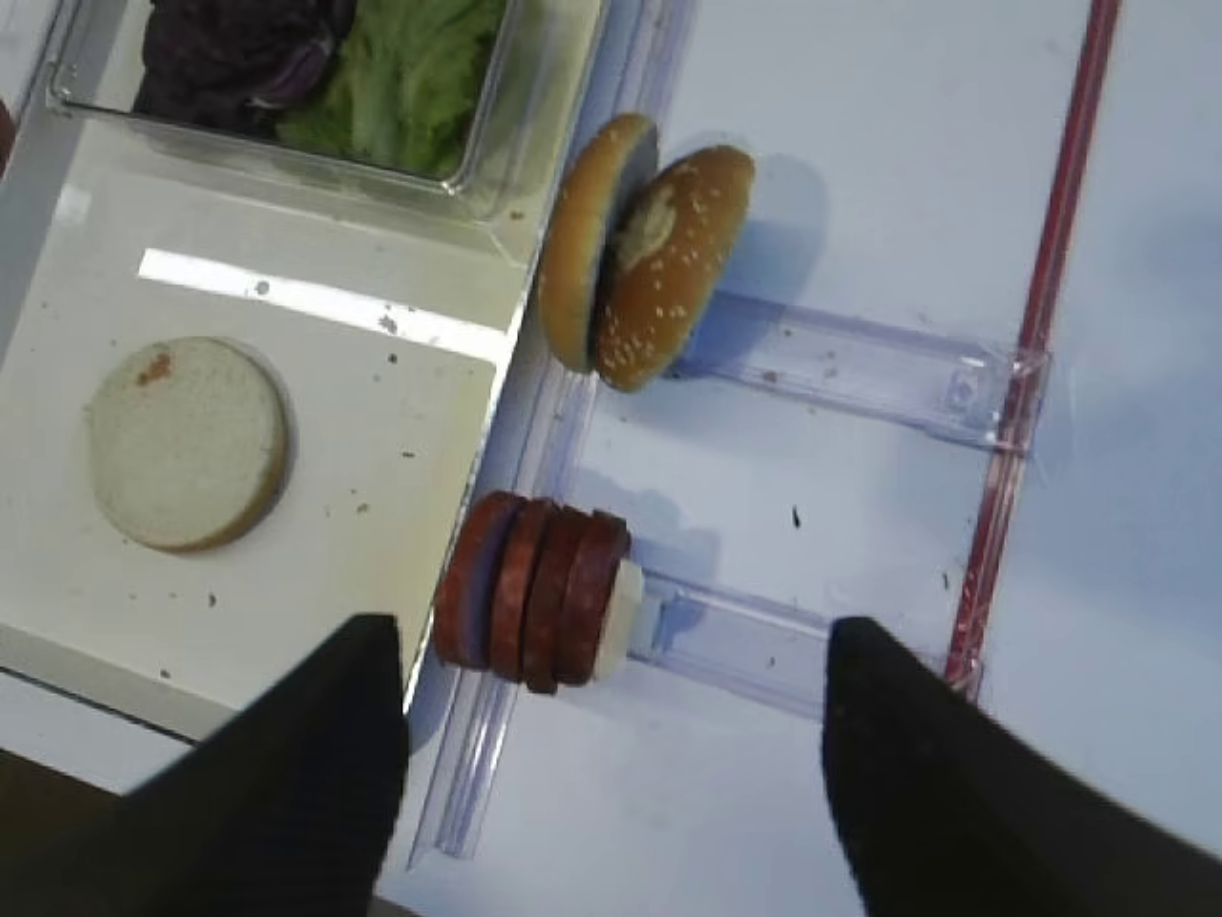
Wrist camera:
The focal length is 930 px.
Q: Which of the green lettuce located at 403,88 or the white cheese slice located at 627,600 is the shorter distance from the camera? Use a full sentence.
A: In the depth comparison of the green lettuce located at 403,88 and the white cheese slice located at 627,600, the closer one is the white cheese slice.
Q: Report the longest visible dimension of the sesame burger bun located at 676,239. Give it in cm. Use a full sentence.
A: The longest visible dimension of the sesame burger bun located at 676,239 is 8.9 cm.
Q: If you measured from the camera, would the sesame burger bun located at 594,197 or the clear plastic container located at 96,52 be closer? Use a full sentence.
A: Comparing how far the sesame burger bun located at 594,197 and the clear plastic container located at 96,52 are from the camera, the nearer is the sesame burger bun.
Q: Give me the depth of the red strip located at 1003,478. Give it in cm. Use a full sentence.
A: The distance between the lens and the red strip located at 1003,478 is 35.0 cm.
